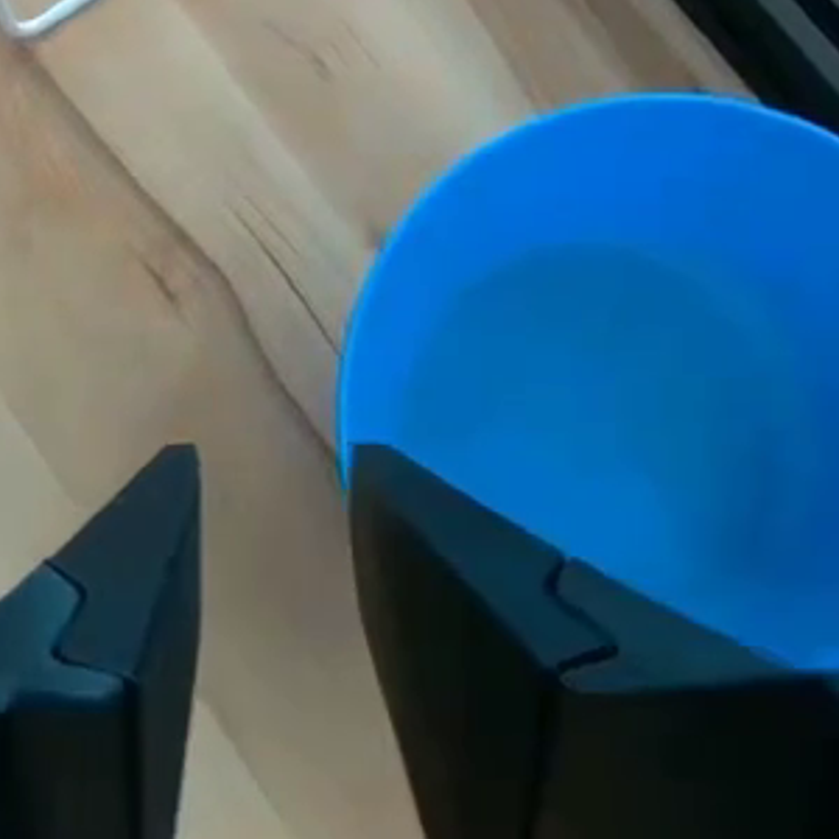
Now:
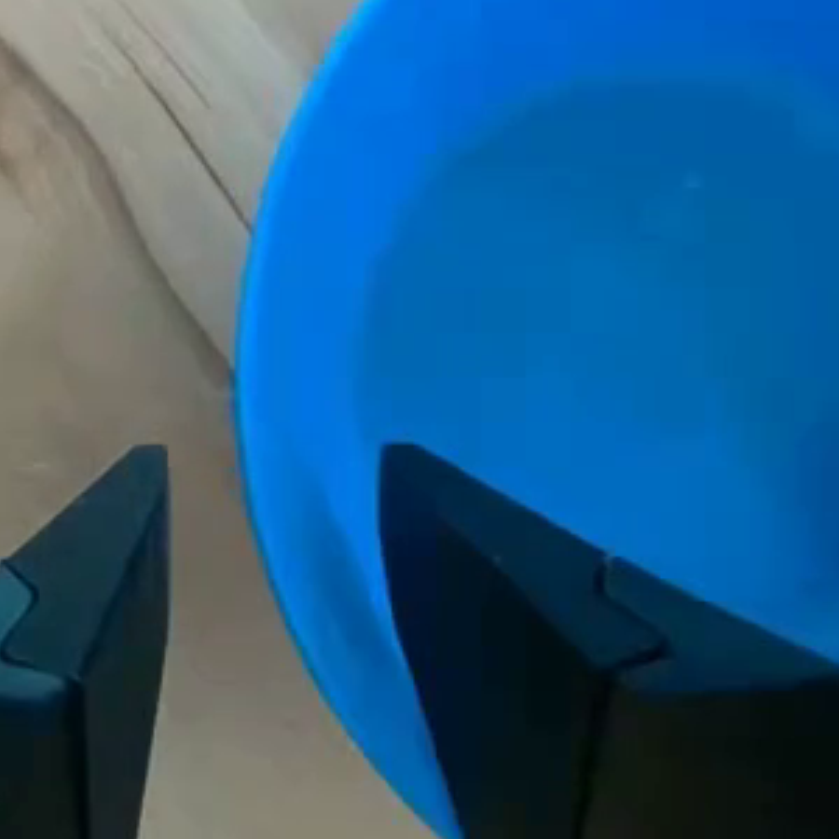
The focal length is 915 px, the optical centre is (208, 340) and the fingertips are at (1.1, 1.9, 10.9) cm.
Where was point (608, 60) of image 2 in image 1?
[567, 243]
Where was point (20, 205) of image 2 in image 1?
[182, 324]
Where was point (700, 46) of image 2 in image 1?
[627, 234]
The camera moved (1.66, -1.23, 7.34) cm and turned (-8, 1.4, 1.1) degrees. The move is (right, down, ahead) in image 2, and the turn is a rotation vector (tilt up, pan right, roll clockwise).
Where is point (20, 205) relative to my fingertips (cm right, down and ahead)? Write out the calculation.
In image 1: (182, 324)
Lens distortion: small
With the camera's turn undone = (182, 324) rotated by (8, -1.4, -1.1) degrees = (158, 196)
Parallax in x = 158 - 20 = 138 px
Pixels from centre = 158 - 208 = -50 px
Depth = (focal length × move right - pixels from centre × move ahead) / parallax = (915 × 1.66 - (-50) × 7.34) / 138 = (1518.9 - (-367)) / 138 = 1885.9 / 138 = 13.7 cm
Right of the camera = (x - centre x) × depth / focal length = (20 - 208) × 13.7 / 915 = -2.8 cm
Down from the camera = (y - centre y) × depth / focal length = (205 - 340) × 13.7 / 915 = -2.0 cm
From the fingertips = (right, down, depth) - fingertips = (-2.8, -2.0, 13.7) - (1.1, 1.9, 10.9) = (-3.9, -3.9, 2.8) cm
Would the fingertips close on that exact spot? no
